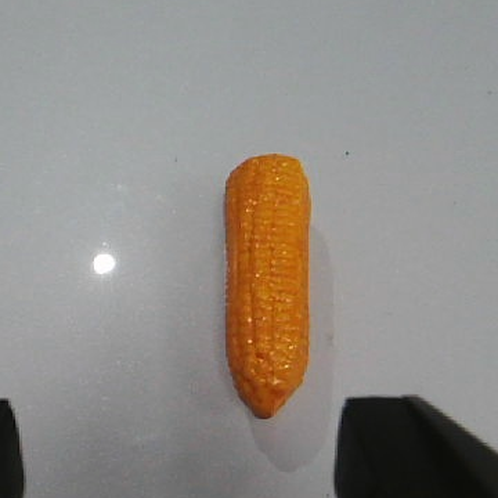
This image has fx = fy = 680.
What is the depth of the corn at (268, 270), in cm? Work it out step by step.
Physical span: about 13.1 cm
Edges: (268, 155), (268, 417)
Span in the image = 417 - 155 = 262 px
Depth = focal length * physical span / span in the image = 680 * 13.1 / 262 = 34.0 cm
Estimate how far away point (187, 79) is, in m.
0.44
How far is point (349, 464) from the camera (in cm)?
10.5
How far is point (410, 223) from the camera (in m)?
0.37
